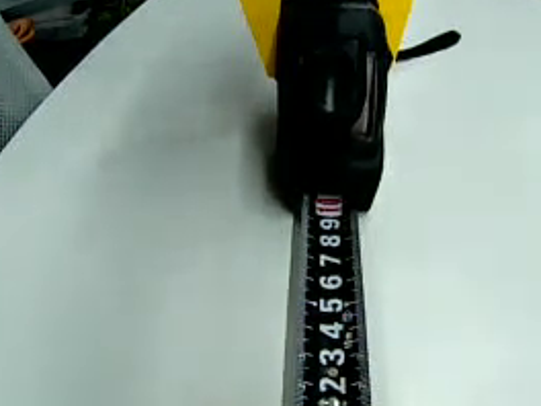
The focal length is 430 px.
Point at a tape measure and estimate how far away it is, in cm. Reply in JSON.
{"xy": [333, 378], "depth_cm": 12.8}
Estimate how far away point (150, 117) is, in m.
0.26
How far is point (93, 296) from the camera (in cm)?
16.4
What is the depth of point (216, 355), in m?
0.15
